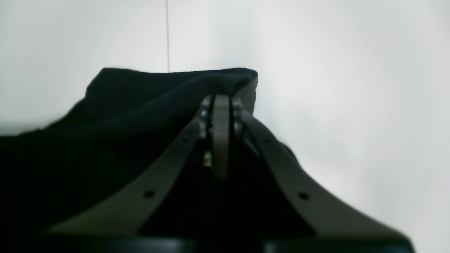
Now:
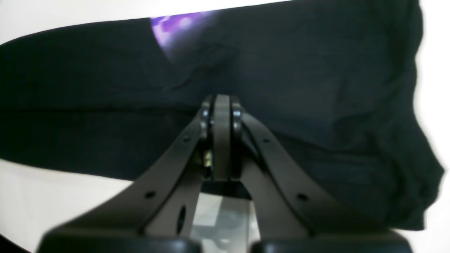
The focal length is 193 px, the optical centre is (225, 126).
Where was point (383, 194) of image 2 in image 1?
out of view
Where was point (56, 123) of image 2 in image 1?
out of view
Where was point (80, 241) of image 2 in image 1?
on the gripper
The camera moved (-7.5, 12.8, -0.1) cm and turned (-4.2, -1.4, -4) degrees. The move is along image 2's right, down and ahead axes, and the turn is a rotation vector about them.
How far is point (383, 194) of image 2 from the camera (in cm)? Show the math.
Match in image 1: out of view, so can't triangulate
Estimated depth ~ 15.4 cm
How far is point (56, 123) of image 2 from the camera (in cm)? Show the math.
Match in image 1: out of view, so can't triangulate
Estimated depth ~ 19.1 cm
